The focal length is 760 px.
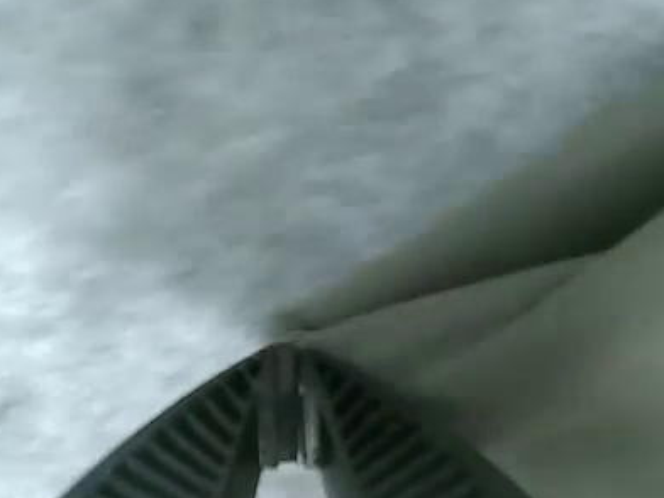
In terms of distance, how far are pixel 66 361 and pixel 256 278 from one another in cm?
3.7

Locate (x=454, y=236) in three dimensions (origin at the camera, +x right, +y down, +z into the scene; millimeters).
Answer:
(19, -2, 118)

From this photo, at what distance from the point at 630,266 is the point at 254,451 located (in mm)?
64

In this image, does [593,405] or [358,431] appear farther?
[593,405]

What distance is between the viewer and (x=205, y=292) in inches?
5.02

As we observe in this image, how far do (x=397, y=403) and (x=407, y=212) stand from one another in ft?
0.098

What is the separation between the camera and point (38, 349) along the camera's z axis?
13.2cm

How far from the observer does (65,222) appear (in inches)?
4.92

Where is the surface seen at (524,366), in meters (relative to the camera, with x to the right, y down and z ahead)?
(0.032, 0.019, 0.126)

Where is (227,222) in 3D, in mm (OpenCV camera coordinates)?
(-17, -4, 123)

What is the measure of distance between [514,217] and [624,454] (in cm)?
4.7

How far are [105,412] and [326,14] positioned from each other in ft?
0.255

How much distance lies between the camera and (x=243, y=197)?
0.400 feet

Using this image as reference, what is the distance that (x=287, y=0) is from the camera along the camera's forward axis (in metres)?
0.112

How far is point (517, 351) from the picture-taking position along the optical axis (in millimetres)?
125

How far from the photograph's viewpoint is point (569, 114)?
115mm

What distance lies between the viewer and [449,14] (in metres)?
0.112

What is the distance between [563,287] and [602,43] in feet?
0.123

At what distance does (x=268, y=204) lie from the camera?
0.401ft
